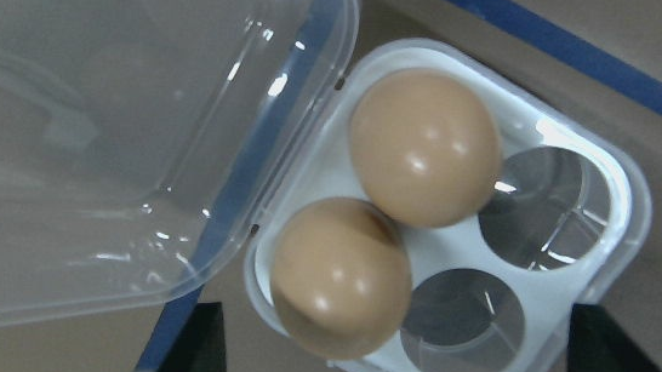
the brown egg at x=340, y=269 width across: 4cm
